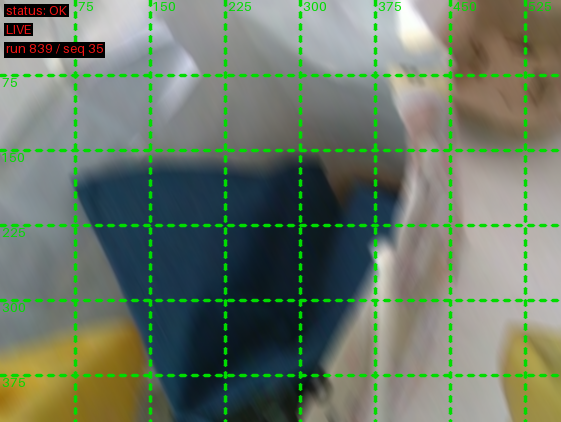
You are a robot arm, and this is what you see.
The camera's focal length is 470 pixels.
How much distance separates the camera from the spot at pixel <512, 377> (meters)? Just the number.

0.089

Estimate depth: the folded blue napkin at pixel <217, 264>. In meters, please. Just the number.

0.200

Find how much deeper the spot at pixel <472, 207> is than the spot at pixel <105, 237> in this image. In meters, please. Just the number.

0.181

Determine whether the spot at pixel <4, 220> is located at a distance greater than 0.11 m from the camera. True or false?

true

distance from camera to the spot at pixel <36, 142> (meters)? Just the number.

0.160

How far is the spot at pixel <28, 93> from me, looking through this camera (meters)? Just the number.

0.555

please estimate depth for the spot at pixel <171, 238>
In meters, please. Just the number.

0.189

